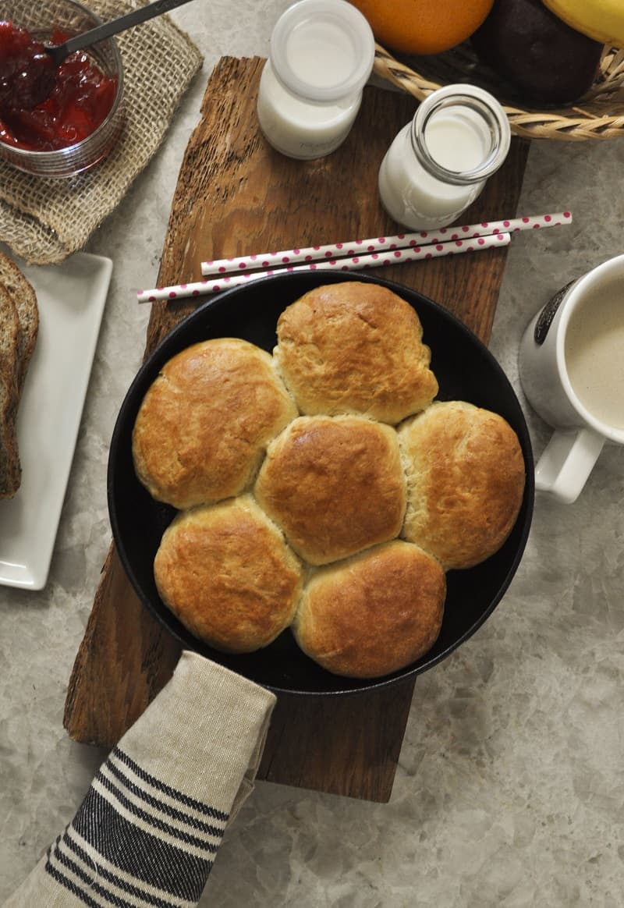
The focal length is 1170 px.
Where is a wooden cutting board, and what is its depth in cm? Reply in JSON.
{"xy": [260, 221], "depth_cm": 69.3}
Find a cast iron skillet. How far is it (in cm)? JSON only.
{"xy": [257, 326], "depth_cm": 66.9}
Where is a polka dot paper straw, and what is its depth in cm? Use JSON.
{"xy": [331, 265], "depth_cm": 68.4}
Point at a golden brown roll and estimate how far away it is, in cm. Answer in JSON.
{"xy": [209, 421], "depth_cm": 61.6}
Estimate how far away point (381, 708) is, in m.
0.700
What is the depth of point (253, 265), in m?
0.683
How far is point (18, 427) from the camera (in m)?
0.716
